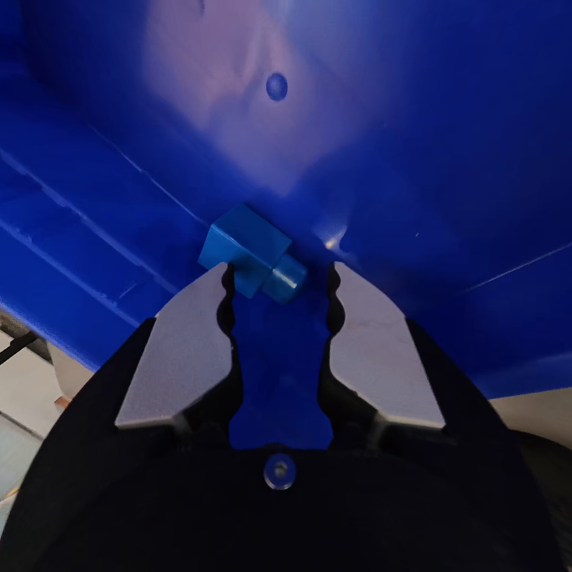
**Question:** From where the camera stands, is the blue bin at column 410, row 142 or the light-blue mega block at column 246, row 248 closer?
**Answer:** the blue bin

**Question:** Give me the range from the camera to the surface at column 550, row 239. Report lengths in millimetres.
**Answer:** 109 mm

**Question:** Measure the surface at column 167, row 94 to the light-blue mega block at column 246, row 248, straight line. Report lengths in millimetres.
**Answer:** 86 mm

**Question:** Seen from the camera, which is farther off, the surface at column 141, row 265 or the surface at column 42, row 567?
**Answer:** the surface at column 141, row 265

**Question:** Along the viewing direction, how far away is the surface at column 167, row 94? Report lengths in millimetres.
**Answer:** 131 mm

